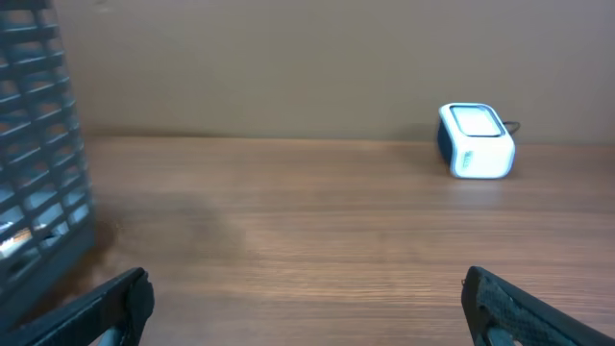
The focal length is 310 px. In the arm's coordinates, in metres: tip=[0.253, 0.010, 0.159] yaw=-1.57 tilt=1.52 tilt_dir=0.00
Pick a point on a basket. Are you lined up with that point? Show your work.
Basket: at (38, 144)
Spot straight below the gripper: below the picture
Error right in the picture ≈ -0.228 m
Error up in the picture ≈ 0.173 m
Picture right, in the arm's axes = (cos(yaw), sin(yaw)) = (cos(-1.57), sin(-1.57)) = (0.001, -1.000)
Picture up, in the arm's axes = (-sin(yaw), cos(yaw)) = (1.000, 0.001)
Move = error right × picture right + error up × picture up = -0.228 × (0.001, -1.000) + 0.173 × (1.000, 0.001) = (0.173, 0.228) m
Target = tip + move = (0.253, 0.010) + (0.173, 0.228) = (0.426, 0.238) m
Length of the move = √(0.173² + 0.228²) = 0.286 m
Lined up (within 0.02 m)? 0.286 ≥ 0.02, so no
